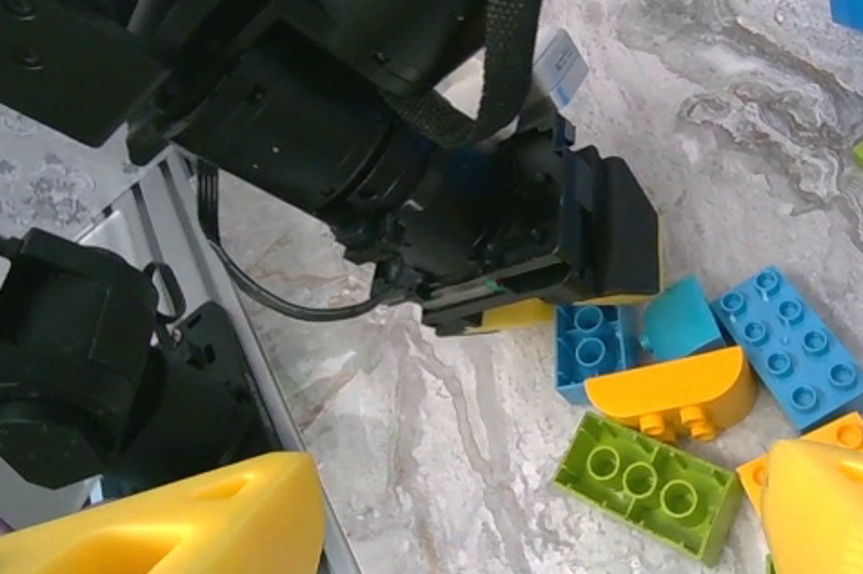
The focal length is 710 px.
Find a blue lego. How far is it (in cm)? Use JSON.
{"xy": [818, 384], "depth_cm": 25.9}
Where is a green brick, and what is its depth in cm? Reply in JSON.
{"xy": [645, 482], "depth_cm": 26.8}
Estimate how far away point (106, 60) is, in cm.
16.0
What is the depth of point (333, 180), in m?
0.211
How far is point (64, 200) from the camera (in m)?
0.579
